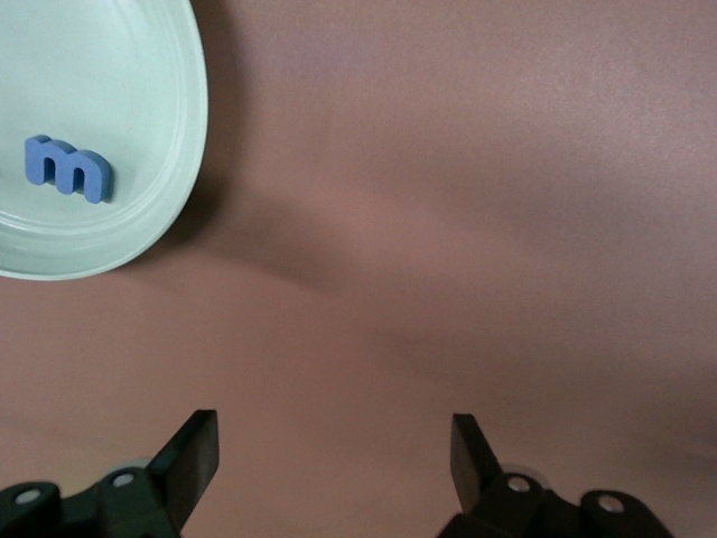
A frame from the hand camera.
I want to know how far the spot at 66,272 is from the spot at 106,416. Measure in metres. -> 0.134 meters.
I want to know how far the spot at 25,145 is from the spot at 420,168. Measure in metres. -> 0.192 meters.
I want to know how far the spot at 473,299 is from the spot at 468,240. Measure in metres. -> 0.038 meters.
